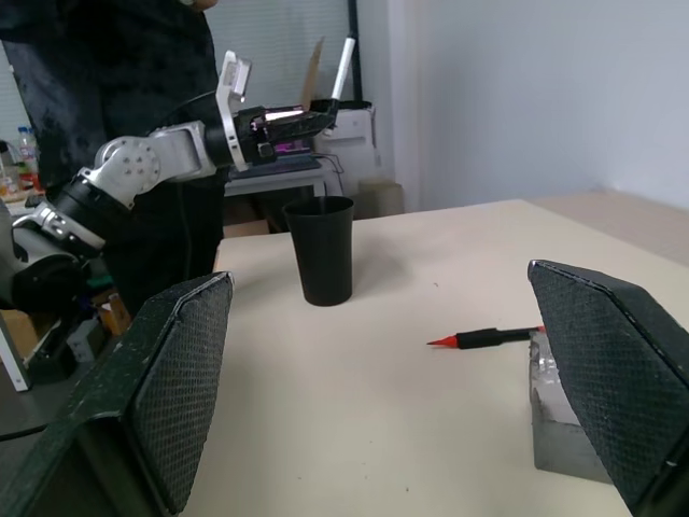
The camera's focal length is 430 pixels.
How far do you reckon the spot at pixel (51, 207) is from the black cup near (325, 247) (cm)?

That's roughly 27.0 centimetres.

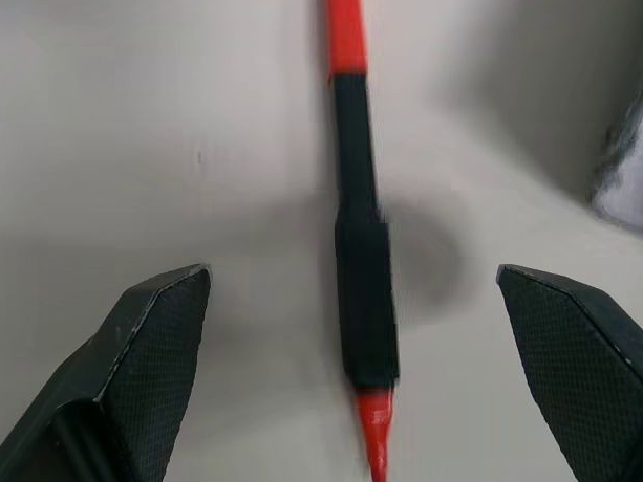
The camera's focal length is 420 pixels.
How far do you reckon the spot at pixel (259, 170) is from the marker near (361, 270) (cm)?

That's roughly 3.7 centimetres.

